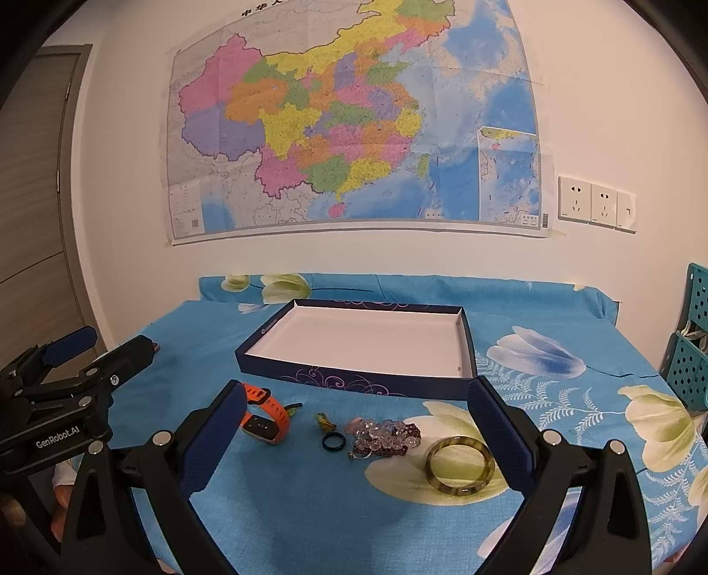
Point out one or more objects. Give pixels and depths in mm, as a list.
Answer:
- wall map (354, 120): 431 mm

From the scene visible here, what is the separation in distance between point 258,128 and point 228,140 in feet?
0.28

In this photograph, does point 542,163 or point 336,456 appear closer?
point 336,456

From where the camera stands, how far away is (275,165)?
50.1 cm

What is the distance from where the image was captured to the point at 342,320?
0.46m

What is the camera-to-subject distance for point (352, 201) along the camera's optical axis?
0.50m

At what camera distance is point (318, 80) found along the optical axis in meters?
0.41

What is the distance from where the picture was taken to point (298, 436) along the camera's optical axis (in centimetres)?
24.1

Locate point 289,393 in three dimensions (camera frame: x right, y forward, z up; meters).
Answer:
(-0.078, 0.300, -0.102)

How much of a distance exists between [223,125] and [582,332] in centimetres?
86.1

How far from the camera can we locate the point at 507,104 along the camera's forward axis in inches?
13.82

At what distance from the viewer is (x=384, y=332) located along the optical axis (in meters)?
0.42

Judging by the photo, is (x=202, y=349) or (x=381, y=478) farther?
(x=202, y=349)

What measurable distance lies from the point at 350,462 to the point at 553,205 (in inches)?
22.00

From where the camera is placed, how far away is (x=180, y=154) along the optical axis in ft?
1.73

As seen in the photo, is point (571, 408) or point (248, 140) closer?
point (571, 408)

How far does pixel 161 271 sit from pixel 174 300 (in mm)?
104

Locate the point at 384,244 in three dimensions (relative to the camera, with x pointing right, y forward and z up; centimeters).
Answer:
(5.8, 52.4, 12.1)
